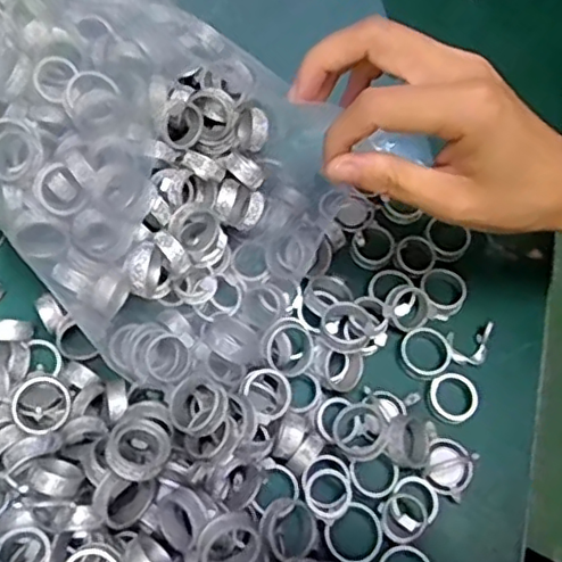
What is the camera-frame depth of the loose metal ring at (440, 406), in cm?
35.9
